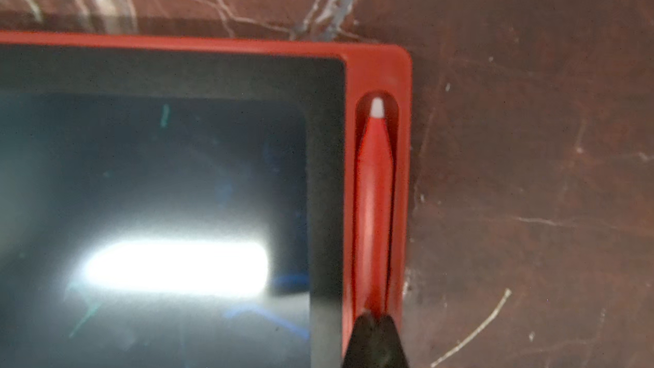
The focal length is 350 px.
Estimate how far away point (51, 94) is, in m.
0.079
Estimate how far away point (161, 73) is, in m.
0.079
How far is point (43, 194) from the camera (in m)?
0.085
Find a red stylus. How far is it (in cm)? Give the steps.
Location: (374, 205)
Endpoints: (368, 310), (378, 97)
Apparent size = sqrt((378 - 368)^2 + (310 - 97)^2) = 213 px
True size: about 5.2 cm
Distance = focal length * true size / apparent size = 350 * 5.2 / 213 = 8.5 cm
